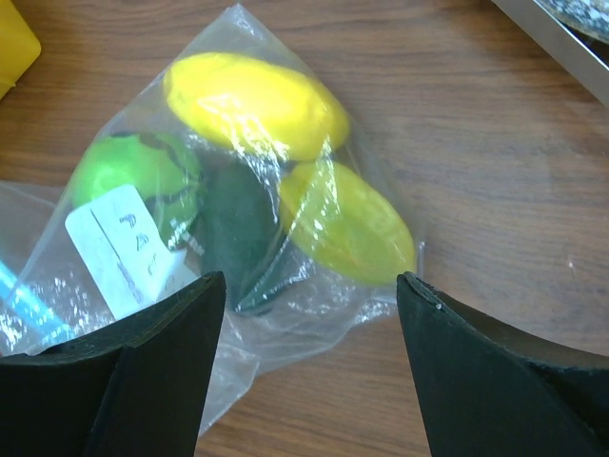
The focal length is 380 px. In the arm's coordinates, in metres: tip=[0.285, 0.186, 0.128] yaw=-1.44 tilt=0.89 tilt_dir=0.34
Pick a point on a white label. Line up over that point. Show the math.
White label: pixel (119, 248)
Going straight down, the gripper lands at: (338, 264)
Error right in the image ≈ -0.103 m
Error up in the image ≈ 0.010 m
Image right, in the arm's axes = (cos(yaw), sin(yaw)) = (cos(-1.44), sin(-1.44)) = (0.130, -0.991)
Image up, in the arm's axes = (-sin(yaw), cos(yaw)) = (0.991, 0.130)
Move = error right × image right + error up × image up = -0.103 × (0.130, -0.991) + 0.010 × (0.991, 0.130) = (-0.003, 0.103) m
Goal = tip + move = (0.285, 0.186) + (-0.003, 0.103) = (0.282, 0.289) m
Length of the move = √((-0.003)² + 0.103²) = 0.103 m
Lined up before the move (within 0.02 m)? 0.103 ≥ 0.02, so no
